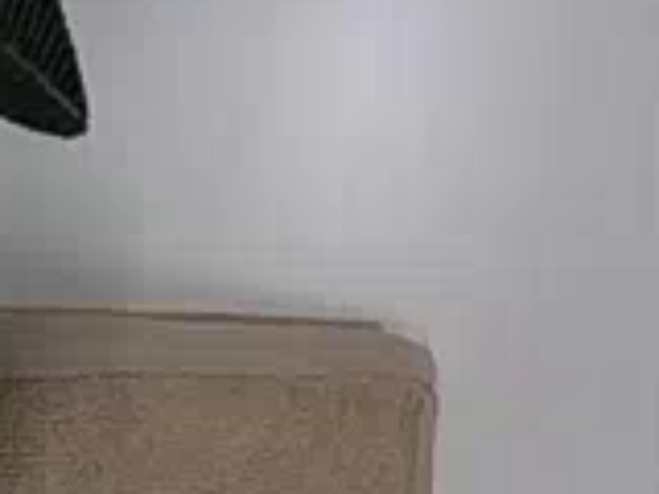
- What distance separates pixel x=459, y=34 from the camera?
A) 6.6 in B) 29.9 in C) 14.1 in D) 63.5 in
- C
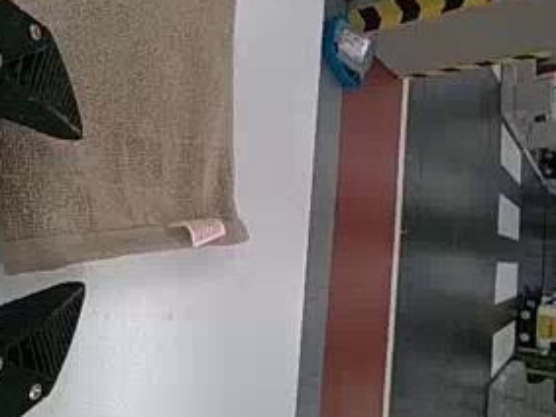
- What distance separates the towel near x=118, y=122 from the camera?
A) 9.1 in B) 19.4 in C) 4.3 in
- A
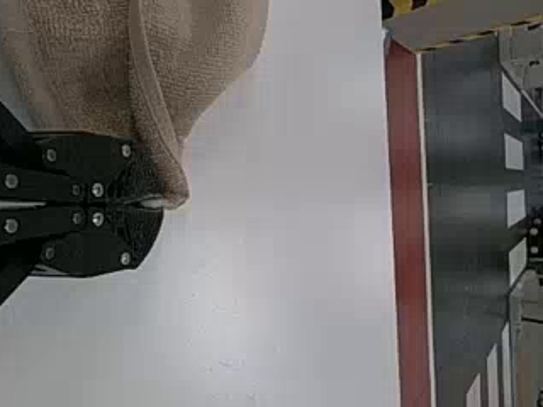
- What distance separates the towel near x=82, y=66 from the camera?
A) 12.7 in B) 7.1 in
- B
